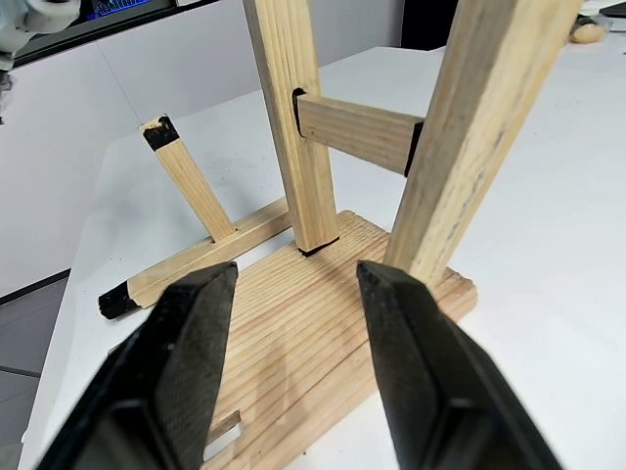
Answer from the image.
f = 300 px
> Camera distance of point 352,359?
Approximately 0.165 metres.
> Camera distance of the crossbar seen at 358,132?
Approximately 0.151 metres.
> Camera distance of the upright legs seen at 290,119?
Approximately 0.187 metres.
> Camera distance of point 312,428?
Approximately 0.154 metres.
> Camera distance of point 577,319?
Approximately 0.173 metres.
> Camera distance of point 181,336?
Approximately 0.063 metres.
